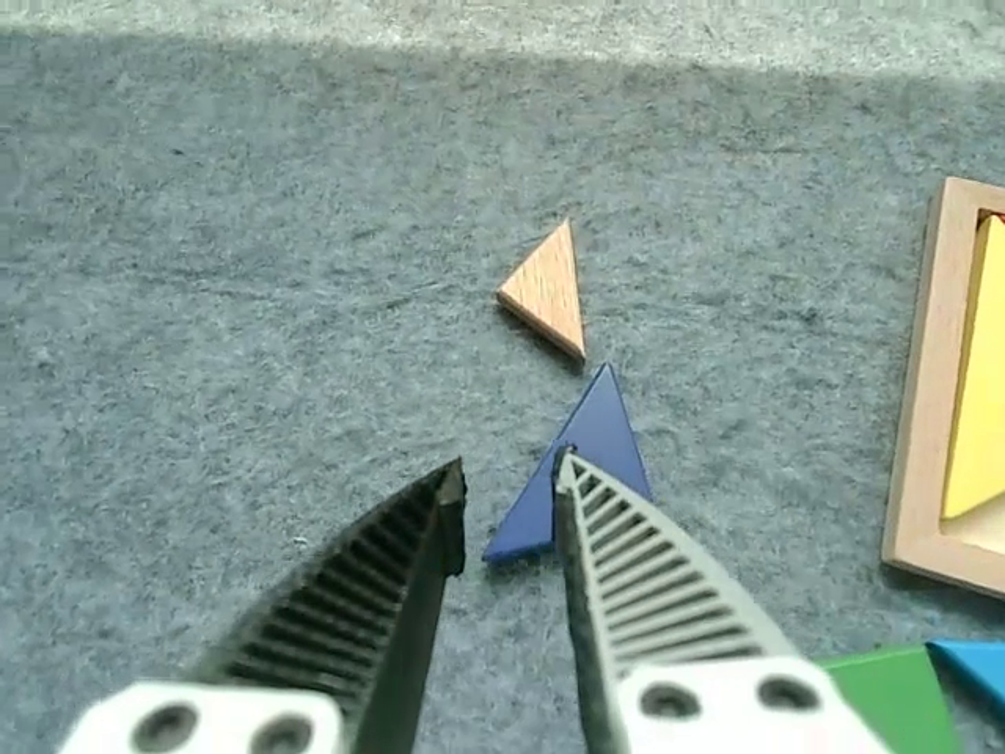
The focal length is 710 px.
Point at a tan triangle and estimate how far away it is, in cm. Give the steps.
Location: (539, 291)
Edge pixels: (497, 298), (576, 289)
Size in the image = sqrt((576 - 497)^2 + (298 - 289)^2) = 80 px
Actual size: about 2.4 cm
Depth = focal length * actual size / size in the image = 710 * 2.4 / 80 = 21.3 cm
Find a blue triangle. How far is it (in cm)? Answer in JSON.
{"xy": [599, 428], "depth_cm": 19.5}
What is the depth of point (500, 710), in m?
0.175
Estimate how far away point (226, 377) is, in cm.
21.6
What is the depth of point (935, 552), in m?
0.175
